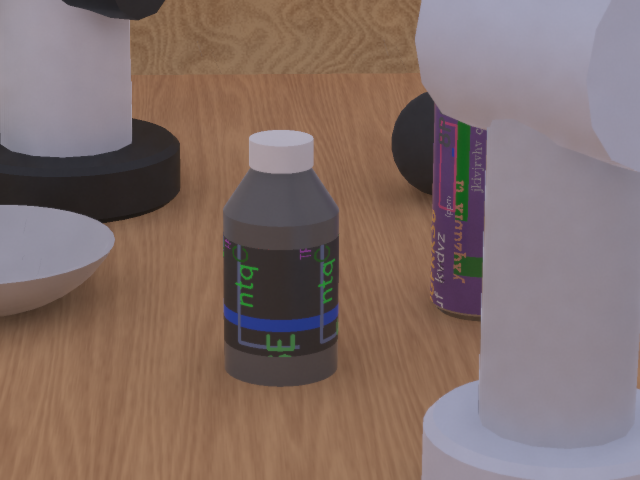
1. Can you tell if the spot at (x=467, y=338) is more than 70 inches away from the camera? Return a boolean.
False
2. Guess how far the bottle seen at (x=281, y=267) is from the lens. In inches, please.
About 37.0 inches
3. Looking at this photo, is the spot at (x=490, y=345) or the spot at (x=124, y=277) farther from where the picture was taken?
The spot at (x=124, y=277)
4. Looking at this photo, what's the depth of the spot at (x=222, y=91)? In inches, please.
About 59.9 inches
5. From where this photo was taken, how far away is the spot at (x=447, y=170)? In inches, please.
About 40.5 inches
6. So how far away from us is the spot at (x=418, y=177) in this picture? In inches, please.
About 48.7 inches
